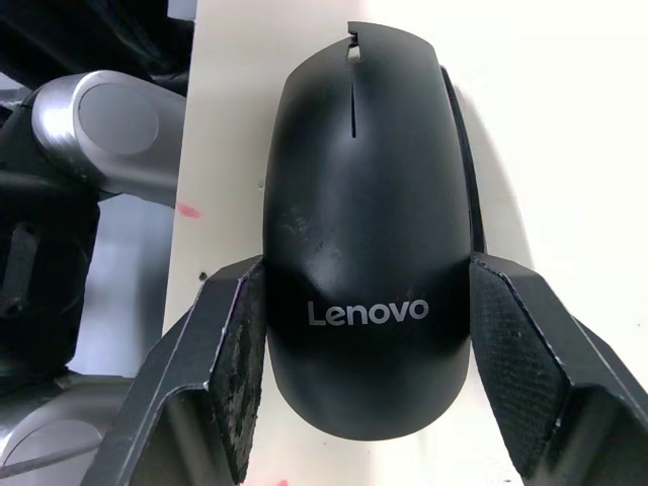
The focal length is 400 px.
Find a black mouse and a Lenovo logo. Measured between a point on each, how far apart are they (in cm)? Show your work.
Black mouse: pixel (368, 217), depth ≈ 8.8 cm
Lenovo logo: pixel (338, 316), depth ≈ 8.5 cm
Gap across the image ≈ 2.2 cm
Depth gap = 8.8 - 8.5 = 0.3 cm
Distance = sqrt(gap across the image^2 + depth gap^2) = sqrt(2.2^2 + 0.3^2) = 2.2 cm
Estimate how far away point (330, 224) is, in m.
0.089
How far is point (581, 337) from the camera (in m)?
0.060
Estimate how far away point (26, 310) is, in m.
0.242
